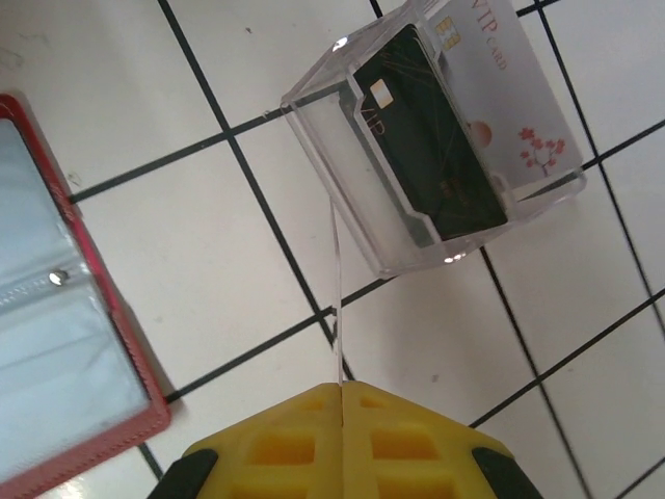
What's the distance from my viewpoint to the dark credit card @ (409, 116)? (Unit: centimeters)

18.1 centimetres.

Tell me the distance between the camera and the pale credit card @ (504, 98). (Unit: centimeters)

17.6 centimetres.

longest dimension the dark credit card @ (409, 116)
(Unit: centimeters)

8.9 centimetres.

